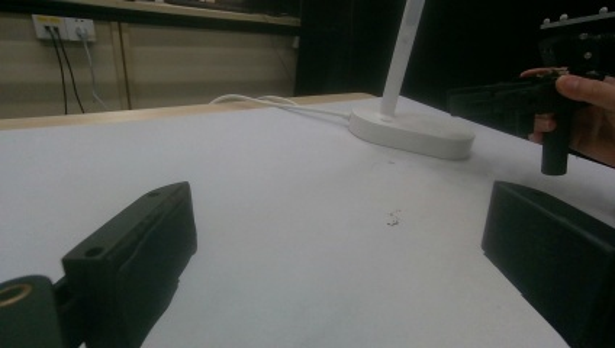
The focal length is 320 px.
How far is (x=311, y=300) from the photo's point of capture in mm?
193

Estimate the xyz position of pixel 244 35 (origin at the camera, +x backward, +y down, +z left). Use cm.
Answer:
(-155.7, -68.9, 31.4)

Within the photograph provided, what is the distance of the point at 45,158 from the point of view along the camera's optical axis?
28.9 cm

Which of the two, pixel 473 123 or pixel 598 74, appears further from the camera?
pixel 473 123

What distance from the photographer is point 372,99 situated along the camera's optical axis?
2.231ft

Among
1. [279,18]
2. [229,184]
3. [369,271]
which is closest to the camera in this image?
[369,271]

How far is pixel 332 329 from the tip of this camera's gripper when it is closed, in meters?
0.102

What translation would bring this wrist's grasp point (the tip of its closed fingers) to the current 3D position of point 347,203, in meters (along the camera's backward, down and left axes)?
(-0.182, 0.020, -0.028)

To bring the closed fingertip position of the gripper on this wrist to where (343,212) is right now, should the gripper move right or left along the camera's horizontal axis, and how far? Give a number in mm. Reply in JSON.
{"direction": "right", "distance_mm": 22}

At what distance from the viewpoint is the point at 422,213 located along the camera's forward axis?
298mm

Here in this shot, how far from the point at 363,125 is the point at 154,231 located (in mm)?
394

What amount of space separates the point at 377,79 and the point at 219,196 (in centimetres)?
98.0

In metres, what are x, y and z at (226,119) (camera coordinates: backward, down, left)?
(-0.441, -0.077, 0.113)

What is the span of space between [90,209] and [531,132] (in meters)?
0.426

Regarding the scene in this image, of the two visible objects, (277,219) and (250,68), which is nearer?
(277,219)

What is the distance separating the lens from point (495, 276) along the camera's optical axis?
9.17 inches

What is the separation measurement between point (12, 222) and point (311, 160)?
0.261m

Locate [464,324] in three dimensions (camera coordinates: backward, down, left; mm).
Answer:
(-192, 92, -97)

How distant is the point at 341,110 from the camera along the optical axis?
22.08 inches

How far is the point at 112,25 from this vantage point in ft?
3.955

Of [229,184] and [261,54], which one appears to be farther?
[261,54]

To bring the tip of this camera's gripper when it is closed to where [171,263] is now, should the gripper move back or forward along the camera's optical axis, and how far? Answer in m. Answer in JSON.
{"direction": "back", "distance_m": 0.037}

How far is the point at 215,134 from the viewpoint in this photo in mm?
393

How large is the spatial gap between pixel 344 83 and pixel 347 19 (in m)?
0.233

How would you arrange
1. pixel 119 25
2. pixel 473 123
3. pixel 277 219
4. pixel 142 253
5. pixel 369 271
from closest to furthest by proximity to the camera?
1. pixel 142 253
2. pixel 369 271
3. pixel 277 219
4. pixel 473 123
5. pixel 119 25

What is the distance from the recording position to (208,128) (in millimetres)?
405

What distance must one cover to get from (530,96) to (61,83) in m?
1.451
